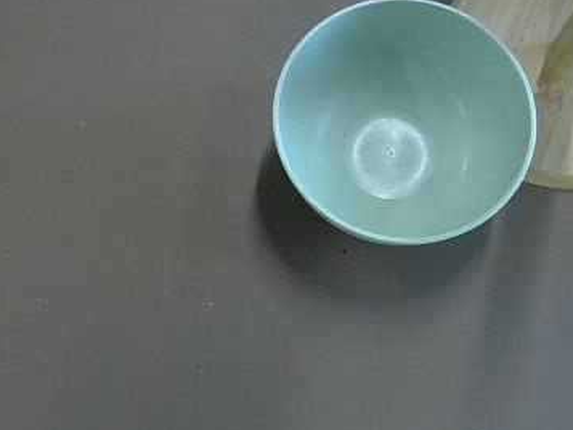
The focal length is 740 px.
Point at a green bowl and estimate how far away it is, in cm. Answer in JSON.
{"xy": [406, 116], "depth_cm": 42.4}
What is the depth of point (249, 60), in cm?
44.2
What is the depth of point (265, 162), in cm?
42.9
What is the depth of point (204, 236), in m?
0.419
